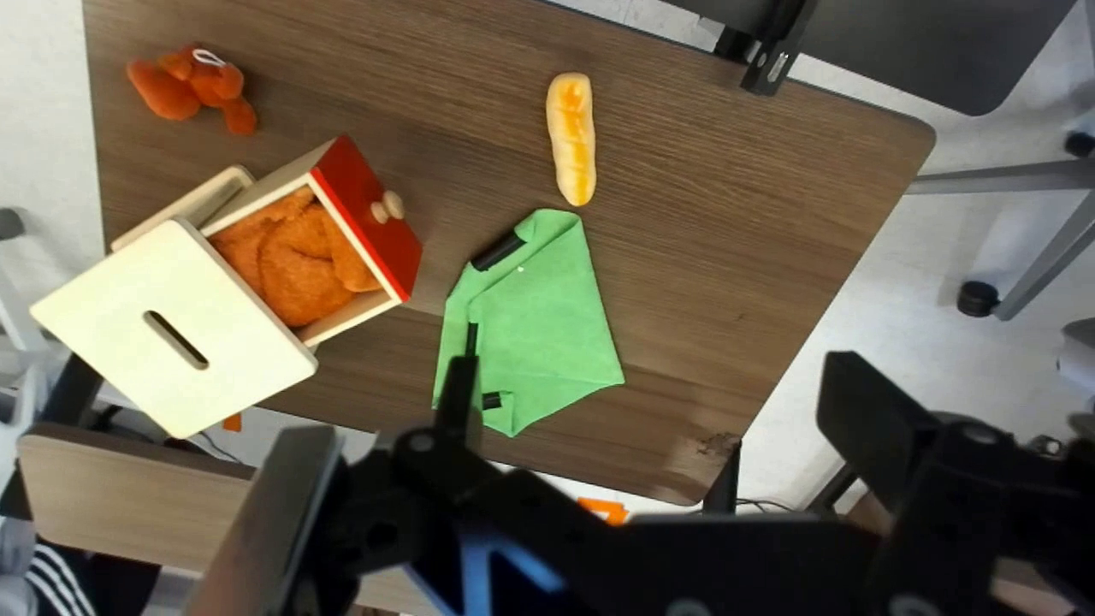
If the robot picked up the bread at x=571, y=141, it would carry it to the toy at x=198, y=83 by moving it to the left in the frame.
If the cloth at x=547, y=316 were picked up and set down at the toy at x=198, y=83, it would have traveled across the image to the left.
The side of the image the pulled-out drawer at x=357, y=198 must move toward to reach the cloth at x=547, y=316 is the right.
